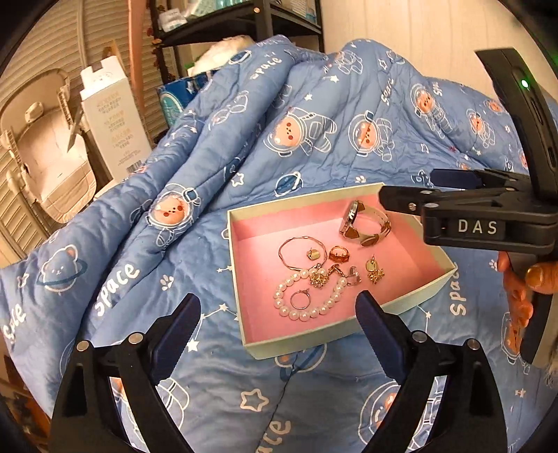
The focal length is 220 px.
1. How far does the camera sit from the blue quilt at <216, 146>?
26.2 centimeters
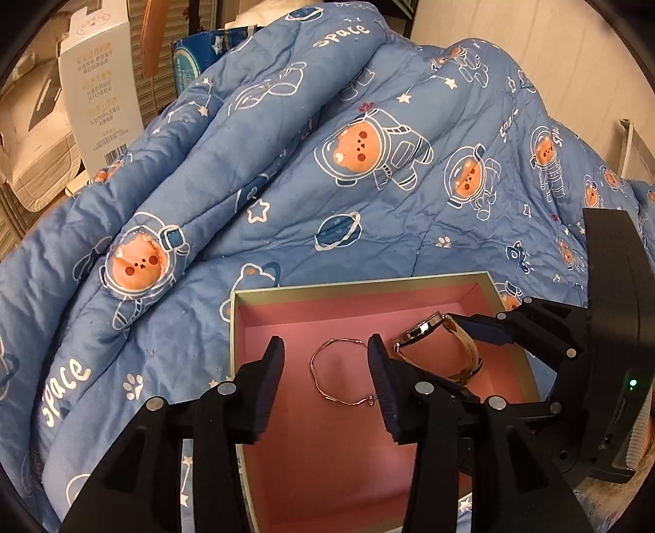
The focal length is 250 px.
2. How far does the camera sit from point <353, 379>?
16.5 centimeters
